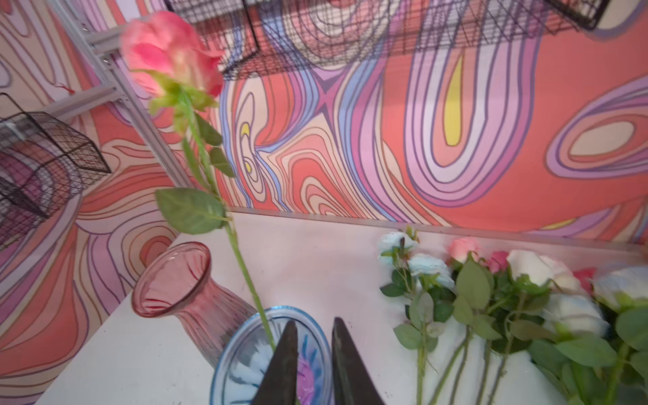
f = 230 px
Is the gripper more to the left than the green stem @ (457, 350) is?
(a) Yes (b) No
a
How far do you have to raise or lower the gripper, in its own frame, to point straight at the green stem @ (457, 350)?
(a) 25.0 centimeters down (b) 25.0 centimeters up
a
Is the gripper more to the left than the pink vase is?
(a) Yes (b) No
b
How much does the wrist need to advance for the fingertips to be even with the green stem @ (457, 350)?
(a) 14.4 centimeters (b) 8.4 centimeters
a
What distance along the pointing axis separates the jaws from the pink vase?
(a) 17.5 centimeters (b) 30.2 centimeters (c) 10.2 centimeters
a
